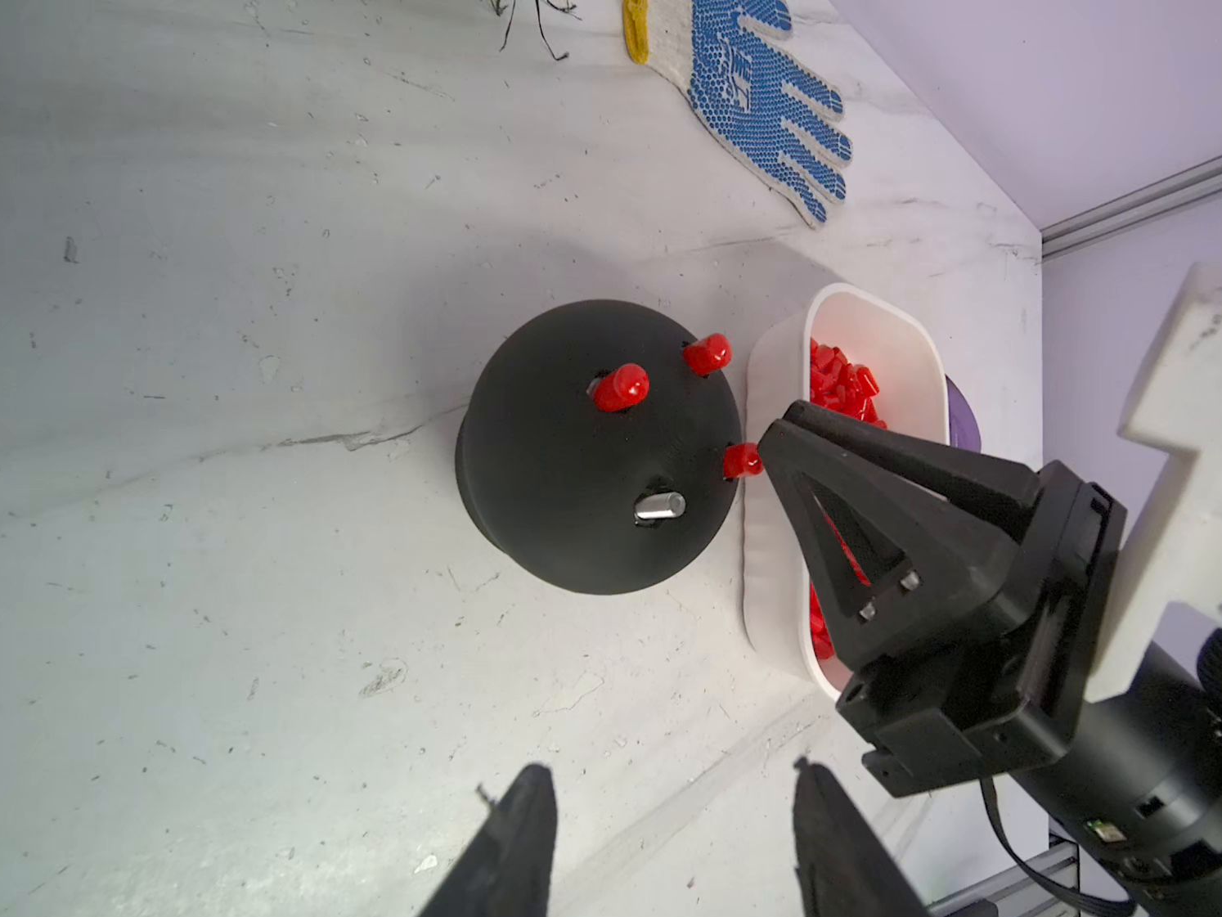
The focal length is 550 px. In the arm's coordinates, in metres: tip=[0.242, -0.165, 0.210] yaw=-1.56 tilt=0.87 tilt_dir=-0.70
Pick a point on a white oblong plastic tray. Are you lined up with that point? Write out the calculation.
White oblong plastic tray: at (852, 321)
Where the gripper would land if it went straight down: (420, 658)
Error right in the picture ≈ 0.263 m
Error up in the picture ≈ 0.201 m
Picture right, in the arm's axes = (cos(yaw), sin(yaw)) = (cos(-1.56), sin(-1.56)) = (0.011, -1.000)
Picture up, in the arm's axes = (-sin(yaw), cos(yaw)) = (1.000, 0.011)
Move = error right × picture right + error up × picture up = 0.263 × (0.011, -1.000) + 0.201 × (1.000, 0.011) = (0.204, -0.261) m
New position = tip + move = (0.242, -0.165) + (0.204, -0.261) = (0.446, -0.426) m
Length of the move = √(0.204² + (-0.261)²) = 0.331 m
Lined up (within 0.02 m)? 0.331 ≥ 0.02, so no
